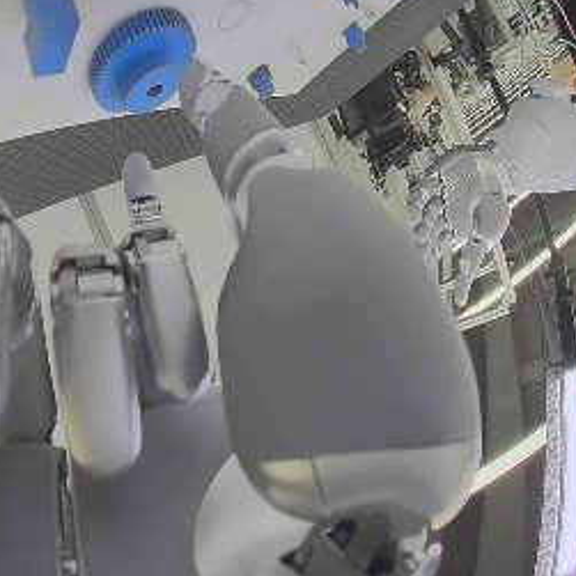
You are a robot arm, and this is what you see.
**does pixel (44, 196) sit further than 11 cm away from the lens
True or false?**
true

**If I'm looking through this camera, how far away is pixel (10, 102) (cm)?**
9.9 cm

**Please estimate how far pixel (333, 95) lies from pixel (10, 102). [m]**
0.604 m

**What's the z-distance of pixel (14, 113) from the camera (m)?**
0.109 m

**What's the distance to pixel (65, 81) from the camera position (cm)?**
11.6 cm

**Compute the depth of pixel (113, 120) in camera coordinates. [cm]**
19.1 cm

